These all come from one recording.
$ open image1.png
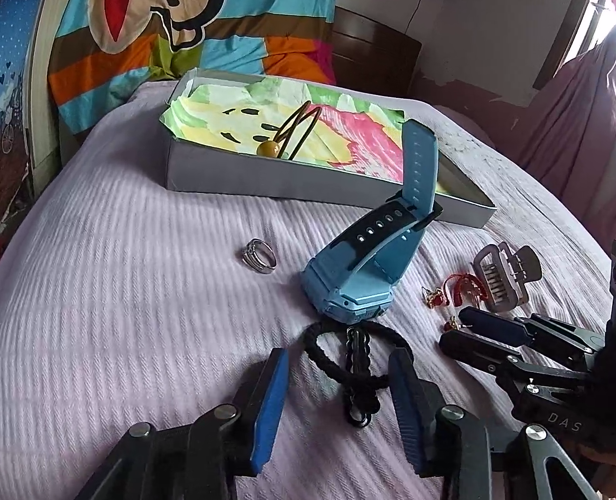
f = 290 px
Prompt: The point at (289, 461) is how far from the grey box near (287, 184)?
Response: 16.2 cm.

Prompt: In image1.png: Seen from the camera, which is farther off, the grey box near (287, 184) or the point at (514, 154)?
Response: The point at (514, 154).

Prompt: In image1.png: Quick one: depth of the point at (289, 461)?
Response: 8.0 cm.

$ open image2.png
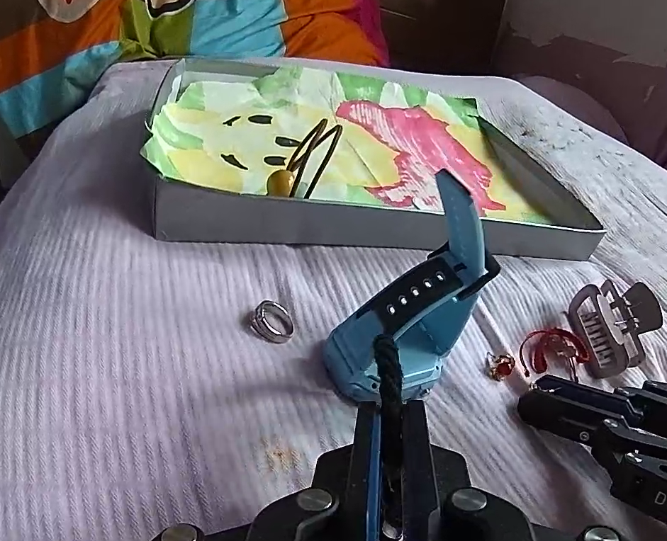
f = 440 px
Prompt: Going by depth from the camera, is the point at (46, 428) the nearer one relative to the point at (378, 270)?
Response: Yes.

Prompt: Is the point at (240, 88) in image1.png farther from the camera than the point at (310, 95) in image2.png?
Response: No.

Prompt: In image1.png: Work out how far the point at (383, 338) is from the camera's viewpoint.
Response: 14.6 cm.

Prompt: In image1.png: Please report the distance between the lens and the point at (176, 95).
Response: 22.4 cm.

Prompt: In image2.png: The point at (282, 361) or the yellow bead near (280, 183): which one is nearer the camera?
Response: The point at (282, 361).

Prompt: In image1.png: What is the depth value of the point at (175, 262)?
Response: 12.3 cm.

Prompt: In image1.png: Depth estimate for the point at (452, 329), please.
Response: 17.0 cm.

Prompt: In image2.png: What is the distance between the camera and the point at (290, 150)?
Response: 32.8 cm.

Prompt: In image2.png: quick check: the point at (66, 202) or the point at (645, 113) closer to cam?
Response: The point at (66, 202).

